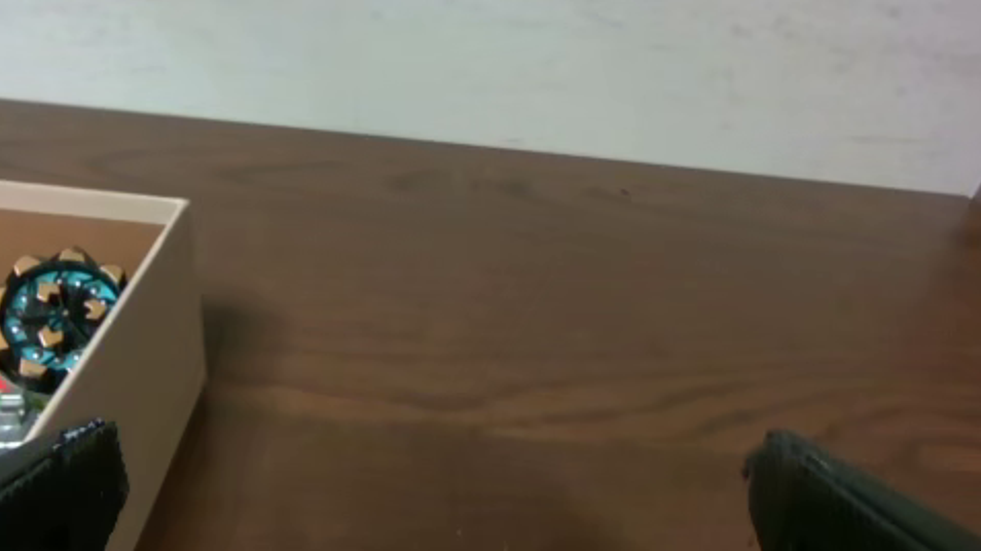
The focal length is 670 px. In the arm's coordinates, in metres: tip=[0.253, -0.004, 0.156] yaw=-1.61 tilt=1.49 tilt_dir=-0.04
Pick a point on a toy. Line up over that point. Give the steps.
Toy: pixel (48, 309)
Where the gripper would land: below the image
Offset right in the image ~ -0.126 m
Offset up in the image ~ 0.115 m
Image right, in the arm's axes = (cos(yaw), sin(yaw)) = (cos(-1.61), sin(-1.61)) = (-0.039, -0.999)
Image up, in the arm's axes = (-sin(yaw), cos(yaw)) = (0.999, -0.039)
Move = offset right * image right + offset up * image up = -0.126 * (-0.039, -0.999) + 0.115 * (0.999, -0.039) = (0.120, 0.121) m
Target = tip + move = (0.253, -0.004) + (0.120, 0.121) = (0.373, 0.117) m
Distance to move = sqrt(0.120**2 + 0.121**2) = 0.170 m
Lined up before moving (within 0.02 m)? 0.170 >= 0.02, so no
